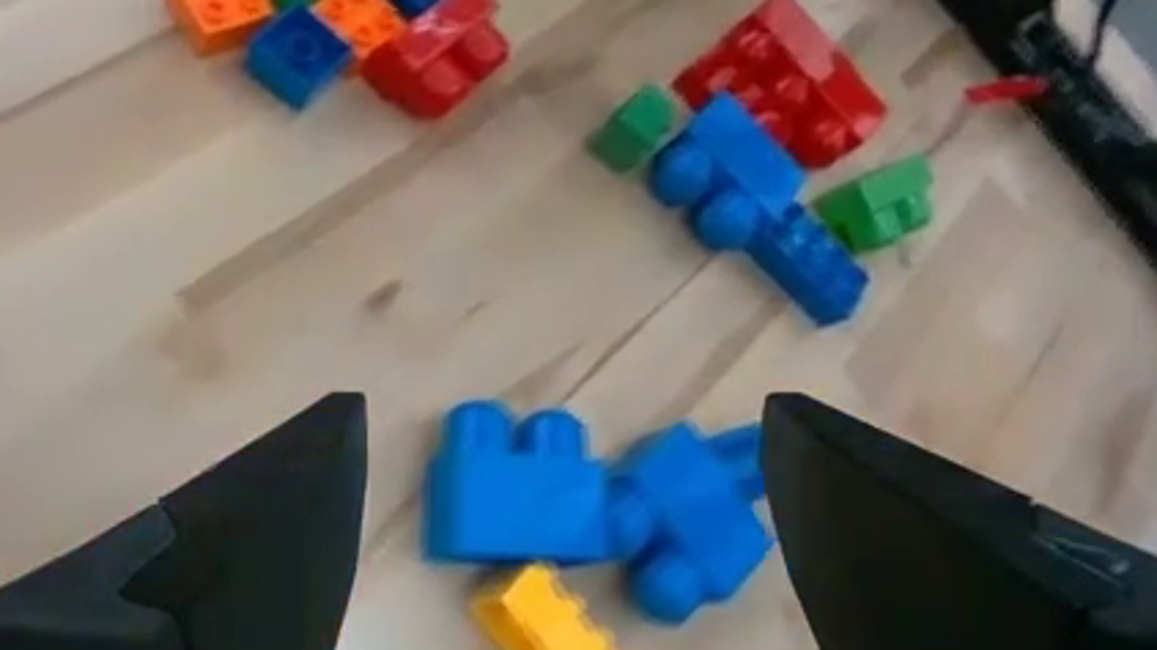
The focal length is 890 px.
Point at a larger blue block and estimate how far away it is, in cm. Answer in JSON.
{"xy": [689, 536], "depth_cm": 35.3}
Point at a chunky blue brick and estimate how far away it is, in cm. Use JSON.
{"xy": [514, 478], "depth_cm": 33.0}
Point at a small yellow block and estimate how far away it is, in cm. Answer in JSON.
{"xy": [530, 615], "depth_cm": 31.5}
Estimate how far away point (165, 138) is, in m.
0.354
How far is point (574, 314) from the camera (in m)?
0.405
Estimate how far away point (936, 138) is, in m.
0.565
